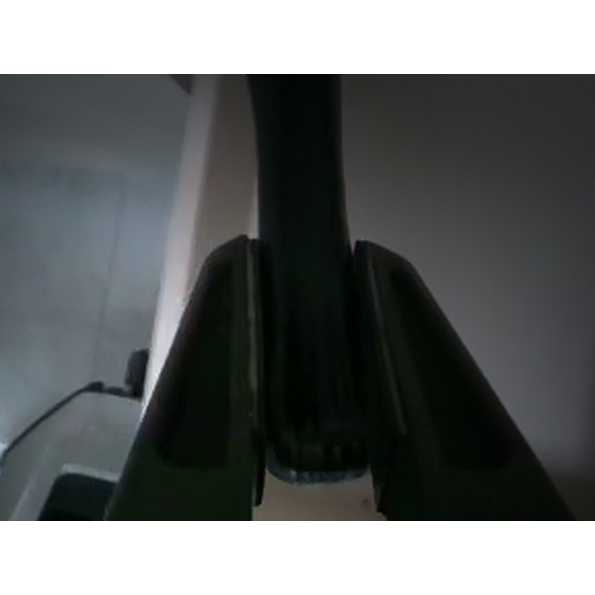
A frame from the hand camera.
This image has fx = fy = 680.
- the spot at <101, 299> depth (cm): 106.8
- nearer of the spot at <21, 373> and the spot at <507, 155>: spot at <507, 155>
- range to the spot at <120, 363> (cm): 105.6
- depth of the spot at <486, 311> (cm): 58.6
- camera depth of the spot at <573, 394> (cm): 57.2
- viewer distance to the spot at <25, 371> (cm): 109.1
